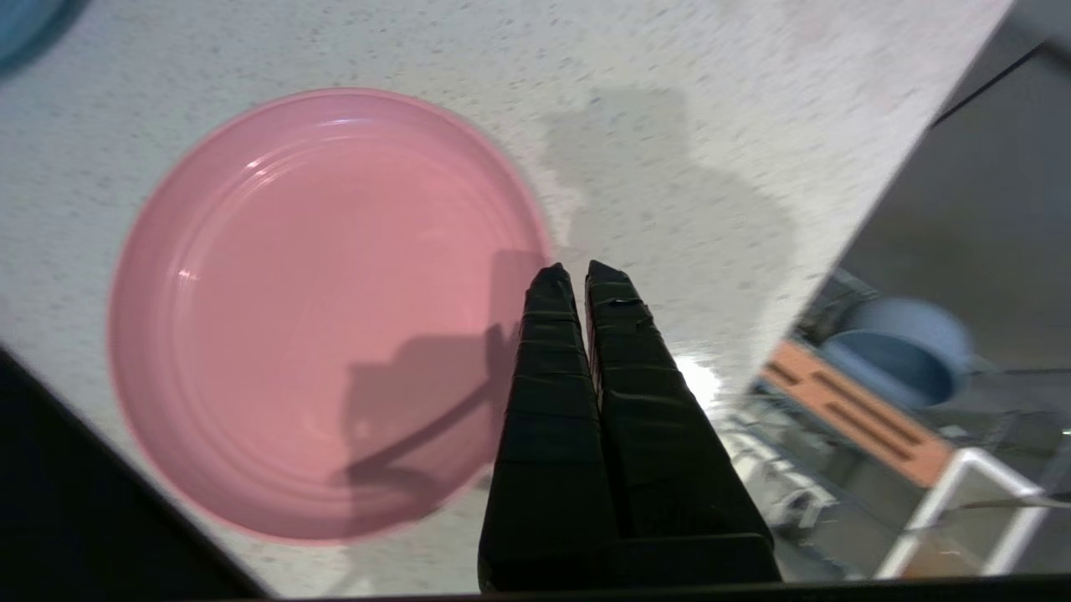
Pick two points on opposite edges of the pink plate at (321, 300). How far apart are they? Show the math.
True size ≈ 21.0 cm
Endpoints: (259, 533), (378, 93)
Size in the image = √((378 − 259)² + (533 − 93)²) = 456 px
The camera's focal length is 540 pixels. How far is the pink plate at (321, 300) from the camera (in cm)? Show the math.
Depth = focal length × true size / size in the image = 540 × 21.0 / 456 = 24.9 cm
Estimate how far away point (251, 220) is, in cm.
26.8
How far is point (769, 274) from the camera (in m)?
0.257
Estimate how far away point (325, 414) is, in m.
0.254
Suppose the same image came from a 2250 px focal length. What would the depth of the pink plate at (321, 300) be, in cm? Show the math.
Depth = focal length × true size / size in the image = 2250 × 21.0 / 456 = 103.6 cm
